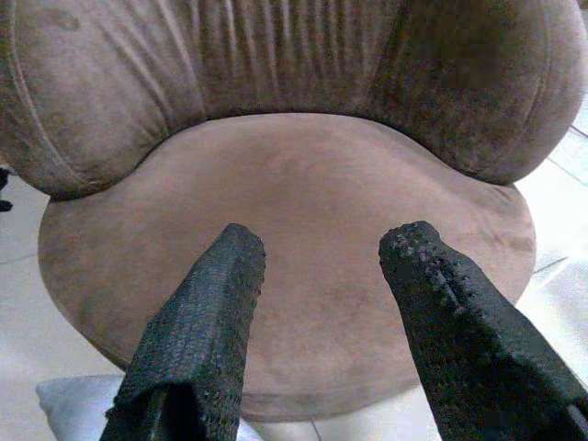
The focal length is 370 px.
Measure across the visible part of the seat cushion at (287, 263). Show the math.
True span ≈ 54.1 cm
Opposite edges: (287, 114), (287, 420)
Apparent span = 420 − 114 = 306 px
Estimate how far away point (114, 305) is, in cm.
46.6
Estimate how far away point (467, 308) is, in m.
0.065
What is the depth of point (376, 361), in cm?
44.6
